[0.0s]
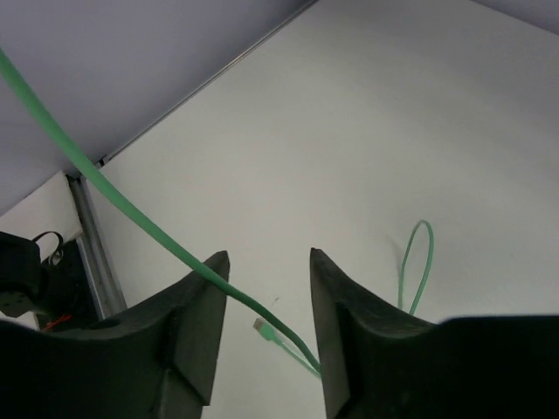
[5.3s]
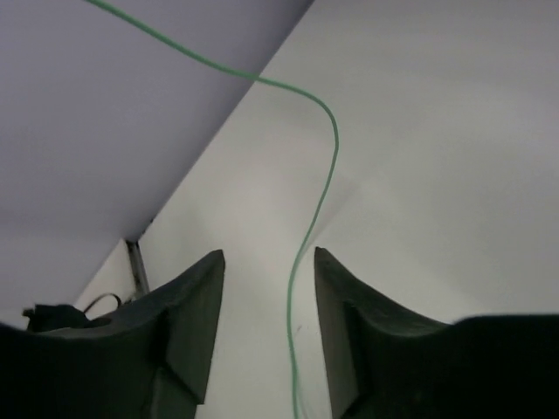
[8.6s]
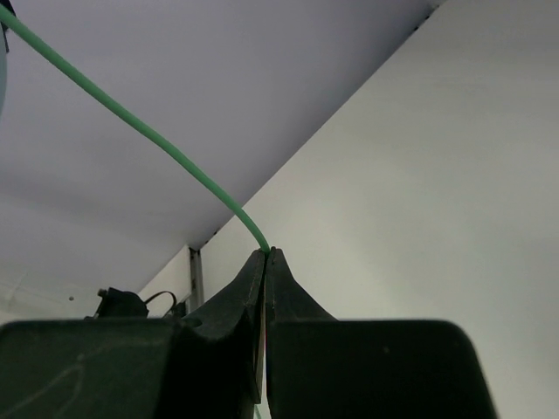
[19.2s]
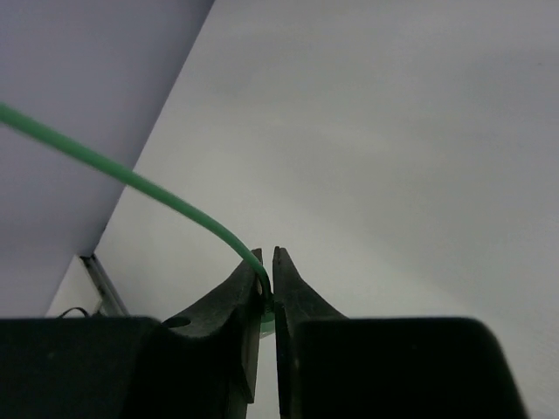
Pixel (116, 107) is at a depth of 64 cm.
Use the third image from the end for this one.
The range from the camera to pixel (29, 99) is 56 cm.
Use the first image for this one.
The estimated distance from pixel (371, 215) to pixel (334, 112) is 18 cm.
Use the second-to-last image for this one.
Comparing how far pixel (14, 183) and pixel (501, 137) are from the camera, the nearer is pixel (501, 137).
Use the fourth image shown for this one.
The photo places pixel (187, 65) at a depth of 61 cm.
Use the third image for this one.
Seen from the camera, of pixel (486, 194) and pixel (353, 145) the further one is pixel (353, 145).
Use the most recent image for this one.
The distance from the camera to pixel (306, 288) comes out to 10 cm.
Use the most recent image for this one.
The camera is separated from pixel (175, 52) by 66 cm.
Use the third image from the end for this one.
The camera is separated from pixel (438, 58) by 36 cm.
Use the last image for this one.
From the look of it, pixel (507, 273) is 21 cm from the camera.
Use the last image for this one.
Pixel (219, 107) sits 50 cm from the camera.
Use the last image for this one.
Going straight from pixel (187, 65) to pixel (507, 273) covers 59 cm.
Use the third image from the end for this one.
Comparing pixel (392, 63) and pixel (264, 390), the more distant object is pixel (392, 63).
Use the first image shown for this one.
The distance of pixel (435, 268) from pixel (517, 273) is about 8 cm.
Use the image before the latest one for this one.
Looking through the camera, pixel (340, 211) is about 48 cm away.
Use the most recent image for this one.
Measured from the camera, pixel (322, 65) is 38 cm away.
